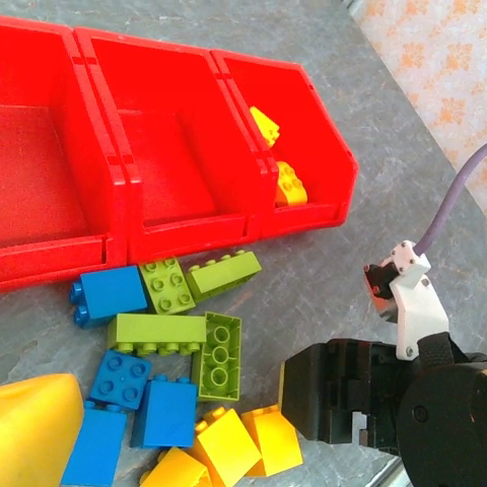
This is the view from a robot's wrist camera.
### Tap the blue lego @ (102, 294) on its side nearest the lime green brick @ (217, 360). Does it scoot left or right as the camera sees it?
left

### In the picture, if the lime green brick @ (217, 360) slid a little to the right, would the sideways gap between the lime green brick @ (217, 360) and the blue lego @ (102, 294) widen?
yes

